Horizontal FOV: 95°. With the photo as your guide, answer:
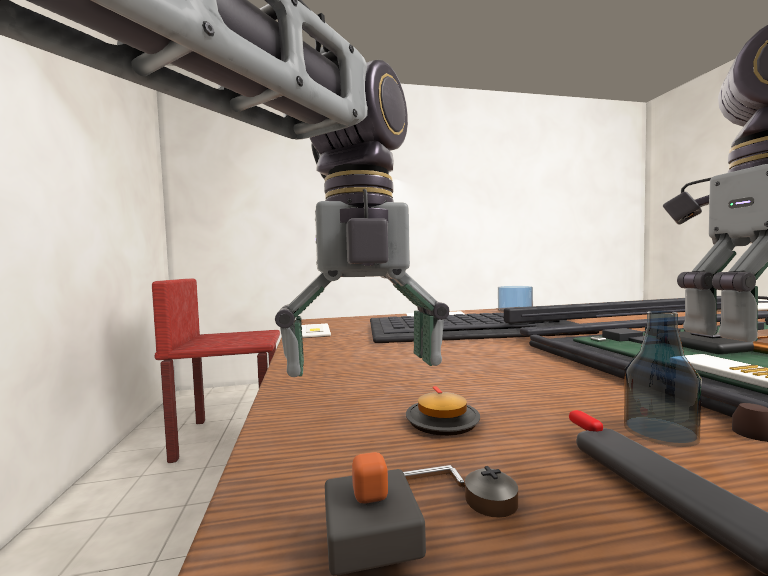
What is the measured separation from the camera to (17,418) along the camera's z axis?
4.644 ft

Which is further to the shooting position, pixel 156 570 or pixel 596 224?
pixel 596 224

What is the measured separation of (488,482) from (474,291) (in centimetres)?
326.4

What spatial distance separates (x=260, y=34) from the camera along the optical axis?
197mm

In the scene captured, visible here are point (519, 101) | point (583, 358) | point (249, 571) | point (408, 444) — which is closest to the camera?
point (249, 571)

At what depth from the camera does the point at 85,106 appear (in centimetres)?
193.8

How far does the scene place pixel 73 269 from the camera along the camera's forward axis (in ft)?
5.858

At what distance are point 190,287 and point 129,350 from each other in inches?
24.43

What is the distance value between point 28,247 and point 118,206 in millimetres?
819

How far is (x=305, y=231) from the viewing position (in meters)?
3.176

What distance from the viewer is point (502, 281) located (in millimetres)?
3593

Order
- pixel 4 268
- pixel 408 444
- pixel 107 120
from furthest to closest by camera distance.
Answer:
pixel 107 120 > pixel 4 268 > pixel 408 444

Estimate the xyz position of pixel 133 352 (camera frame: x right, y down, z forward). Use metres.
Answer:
(-1.661, 0.428, 2.343)

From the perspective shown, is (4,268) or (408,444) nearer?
(408,444)

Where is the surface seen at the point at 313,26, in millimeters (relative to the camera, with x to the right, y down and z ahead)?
(-44, -165, 222)

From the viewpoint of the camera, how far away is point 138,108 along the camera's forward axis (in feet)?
8.384

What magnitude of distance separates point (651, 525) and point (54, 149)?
2440 mm

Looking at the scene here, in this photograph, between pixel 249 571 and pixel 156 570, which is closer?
pixel 249 571

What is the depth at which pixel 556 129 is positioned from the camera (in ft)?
11.893

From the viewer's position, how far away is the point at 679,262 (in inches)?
139.74

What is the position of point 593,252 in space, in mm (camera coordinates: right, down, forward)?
(2247, -381, 3791)

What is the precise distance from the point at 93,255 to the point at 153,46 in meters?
2.332

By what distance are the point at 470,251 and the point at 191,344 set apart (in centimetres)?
255.3
